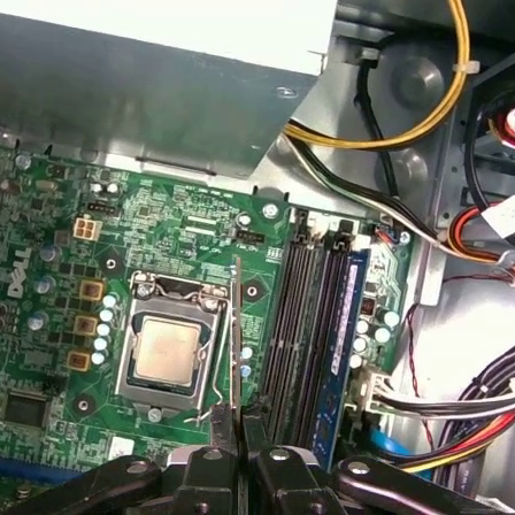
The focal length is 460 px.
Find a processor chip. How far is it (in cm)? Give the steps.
Location: (166, 351)
Edges: (161, 381), (170, 320)
Size in pixels = √((170 - 161)² + (381 - 320)²) = 62 px
Real size ≈ 3.2 cm
Depth = focal length × real size / size in pixels = 460 × 3.2 / 62 = 23.7 cm
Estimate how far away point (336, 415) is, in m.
0.209
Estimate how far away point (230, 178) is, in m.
0.251
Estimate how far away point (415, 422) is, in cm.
24.5
